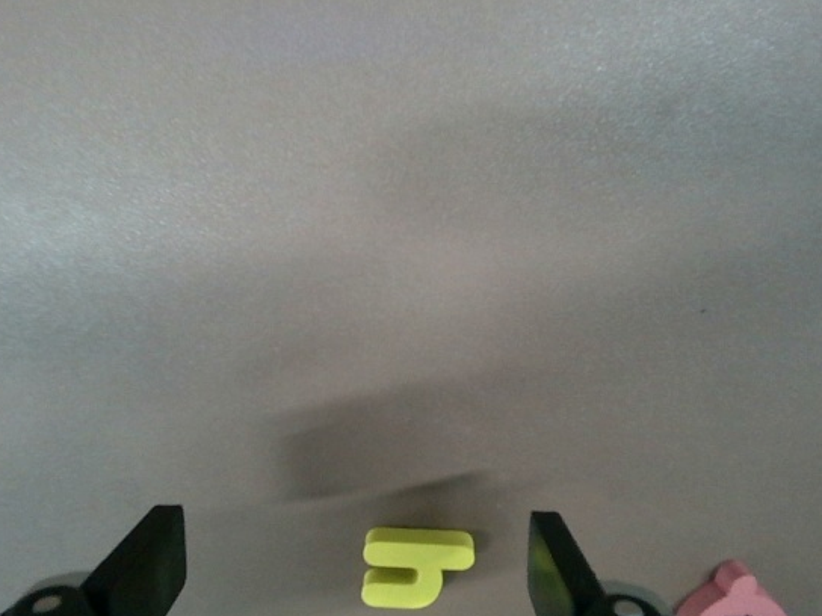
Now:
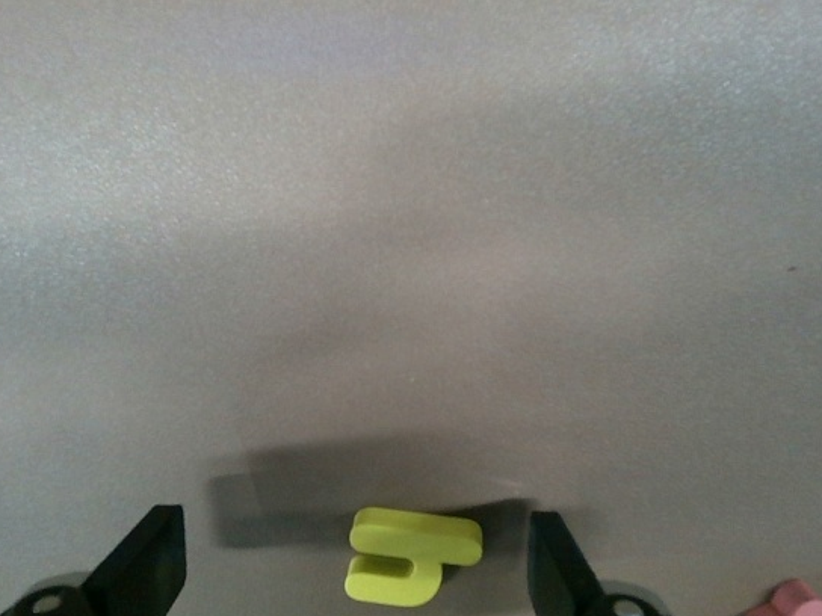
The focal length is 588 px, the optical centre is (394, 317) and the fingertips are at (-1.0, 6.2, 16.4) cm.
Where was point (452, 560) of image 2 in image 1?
[450, 567]
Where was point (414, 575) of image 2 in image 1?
[419, 582]
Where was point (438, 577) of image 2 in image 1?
[440, 582]
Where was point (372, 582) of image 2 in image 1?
[384, 590]
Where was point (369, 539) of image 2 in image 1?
[379, 554]
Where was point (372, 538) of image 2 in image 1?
[382, 553]
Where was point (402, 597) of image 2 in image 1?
[410, 600]
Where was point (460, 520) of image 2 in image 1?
[456, 531]
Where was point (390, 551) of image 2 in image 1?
[398, 563]
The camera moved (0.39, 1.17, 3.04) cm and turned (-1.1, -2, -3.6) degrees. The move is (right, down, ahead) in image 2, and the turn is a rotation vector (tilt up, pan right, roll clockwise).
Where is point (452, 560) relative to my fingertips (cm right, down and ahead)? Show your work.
In image 1: (450, 567)
Lens distortion: small
Corrected for the turn = (450, 567) rotated by (1.1, 2, 3.6) degrees = (455, 558)
Disparity in x = 455 - 452 = 3 px, too small to triangulate
Depth ≈ 14.8 cm
Right of the camera = (x - centre x) * depth / focal length = (452 - 394) * 14.8 / 588 = 1.5 cm
Down from the camera = (y - centre y) * depth / focal length = (560 - 317) * 14.8 / 588 = 6.1 cm
Offset = (right, down, depth) - fingertips = (1.5, 6.1, 14.8) - (-1.0, 6.2, 16.4) = (2.5, -0.1, -1.6) cm
Between the fingers? maybe
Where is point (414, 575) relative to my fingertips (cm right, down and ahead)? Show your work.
In image 1: (419, 582)
Lens distortion: small
Corrected for the turn = (419, 582) rotated by (1.1, 2, 3.6) degrees = (423, 571)
Disparity in x = 423 - 414 = 9 px, too small to triangulate
Depth ≈ 15.0 cm
Right of the camera = (x - centre x) * depth / focal length = (414 - 394) * 15.0 / 588 = 0.5 cm
Down from the camera = (y - centre y) * depth / focal length = (575 - 317) * 15.0 / 588 = 6.6 cm
Offset = (right, down, depth) - fingertips = (0.5, 6.6, 15.0) - (-1.0, 6.2, 16.4) = (1.5, 0.4, -1.4) cm
Between the fingers? yes
